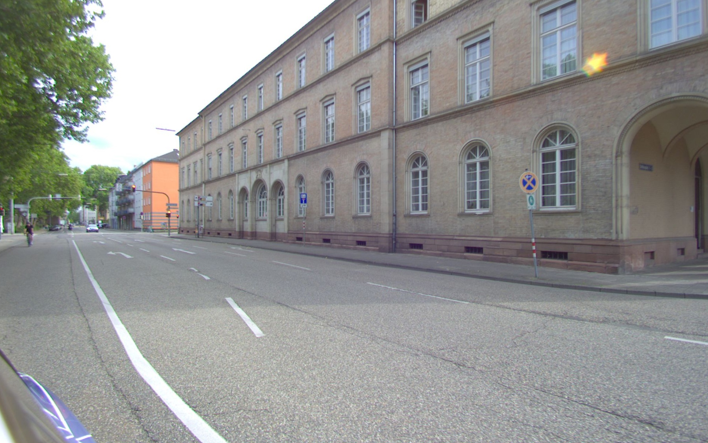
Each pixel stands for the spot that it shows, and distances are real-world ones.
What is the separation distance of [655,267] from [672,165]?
395cm

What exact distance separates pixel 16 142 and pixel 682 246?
109 ft

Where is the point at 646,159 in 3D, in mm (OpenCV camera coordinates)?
(9310, -1921, 11967)

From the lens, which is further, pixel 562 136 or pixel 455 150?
pixel 455 150

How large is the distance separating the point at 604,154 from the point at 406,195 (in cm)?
808

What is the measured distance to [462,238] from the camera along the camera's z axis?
49.1ft

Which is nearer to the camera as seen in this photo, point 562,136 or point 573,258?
point 573,258

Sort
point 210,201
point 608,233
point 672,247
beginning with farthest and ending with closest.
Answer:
point 210,201 → point 672,247 → point 608,233

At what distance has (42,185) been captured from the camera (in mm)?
58070

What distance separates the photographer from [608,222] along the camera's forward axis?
1108 centimetres

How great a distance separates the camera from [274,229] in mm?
28113

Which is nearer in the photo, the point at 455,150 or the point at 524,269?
the point at 524,269

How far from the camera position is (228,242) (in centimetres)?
3027

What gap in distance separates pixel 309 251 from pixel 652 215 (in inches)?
572

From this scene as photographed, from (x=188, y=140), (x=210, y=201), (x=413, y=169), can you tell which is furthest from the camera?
(x=188, y=140)

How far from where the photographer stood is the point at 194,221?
150ft

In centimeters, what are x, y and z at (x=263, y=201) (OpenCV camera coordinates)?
(-738, -162, 3015)

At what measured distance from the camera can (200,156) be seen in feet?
143

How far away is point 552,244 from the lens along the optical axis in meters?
12.2

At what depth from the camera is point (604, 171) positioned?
11.2m

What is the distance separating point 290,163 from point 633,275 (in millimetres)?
20121

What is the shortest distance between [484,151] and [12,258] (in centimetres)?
2217

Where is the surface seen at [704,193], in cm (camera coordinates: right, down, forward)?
(1520, -118, 1637)
